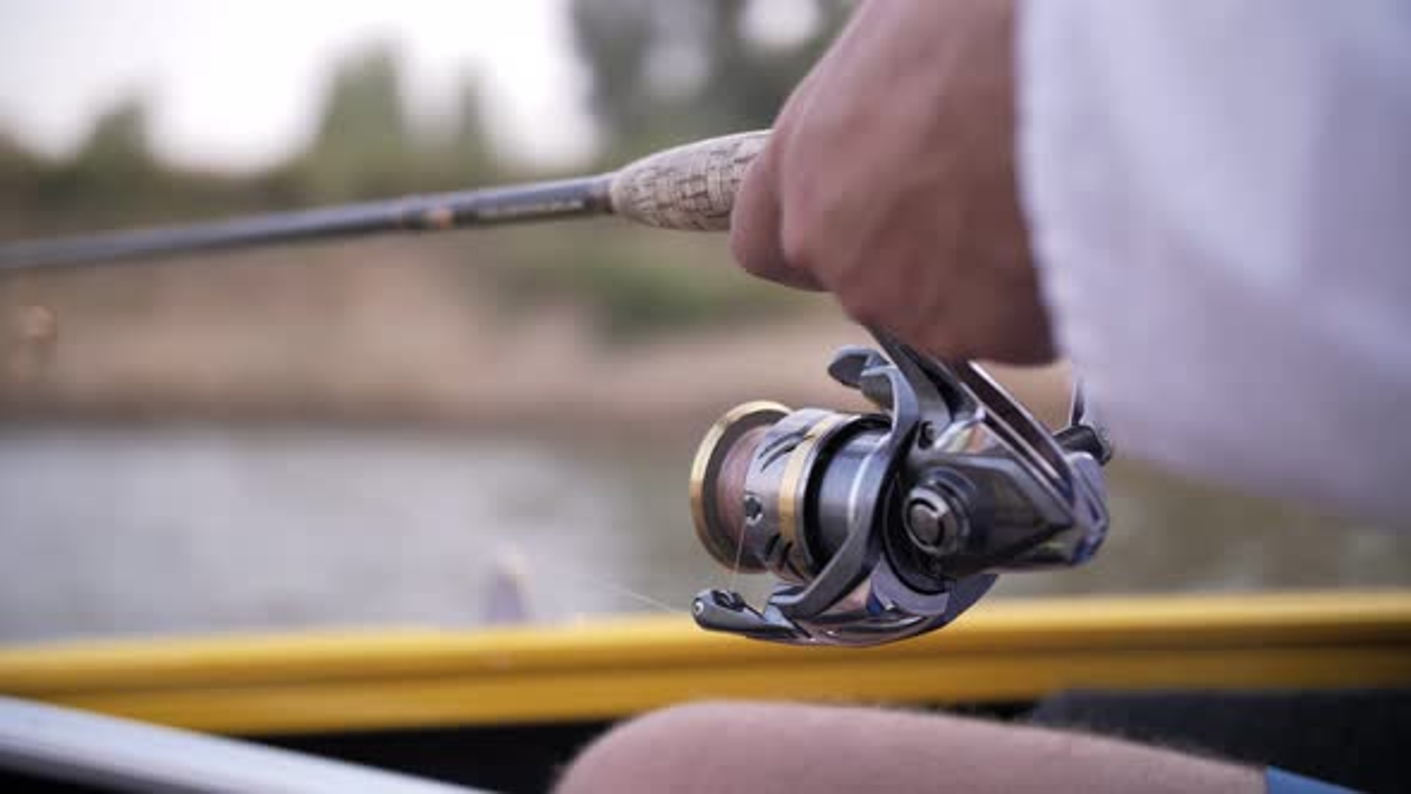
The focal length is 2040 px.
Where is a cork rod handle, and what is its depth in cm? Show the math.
Location: (687, 182)
Edge pixels: (613, 211), (768, 137)
Apparent span = √((768 − 613)² + (211 − 137)²) = 172 px
Actual span ≈ 5.1 cm
Distance from the camera = focal length × actual span ÷ apparent span = 2040 × 5.1 ÷ 172 = 60.5 cm
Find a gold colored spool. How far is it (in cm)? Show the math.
Location: (713, 469)
Edge pixels: (706, 548), (747, 402)
Apparent span = √((747 − 706)² + (548 − 402)²) = 152 px
Actual span ≈ 4.2 cm
Distance from the camera = focal length × actual span ÷ apparent span = 2040 × 4.2 ÷ 152 = 56.4 cm
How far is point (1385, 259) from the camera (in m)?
0.403
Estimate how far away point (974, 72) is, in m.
0.449
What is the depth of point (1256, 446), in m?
0.423
